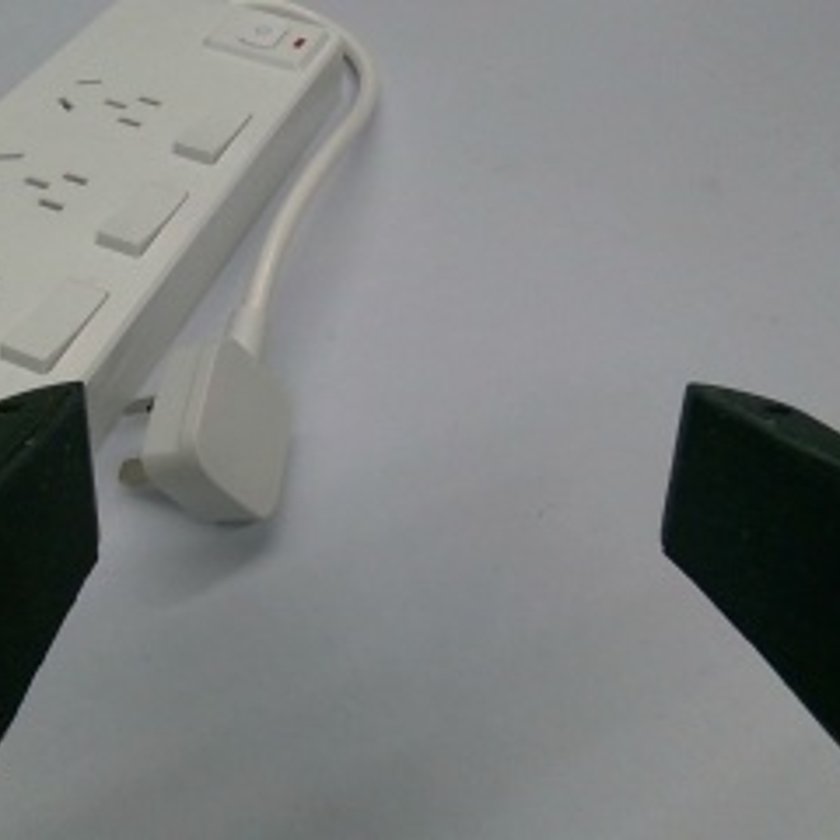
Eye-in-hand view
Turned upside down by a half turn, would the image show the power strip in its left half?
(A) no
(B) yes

A

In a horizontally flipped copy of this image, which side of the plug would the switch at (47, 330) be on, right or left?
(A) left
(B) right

B

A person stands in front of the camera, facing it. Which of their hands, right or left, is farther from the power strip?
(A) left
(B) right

A

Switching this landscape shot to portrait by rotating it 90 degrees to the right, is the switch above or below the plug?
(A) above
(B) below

A

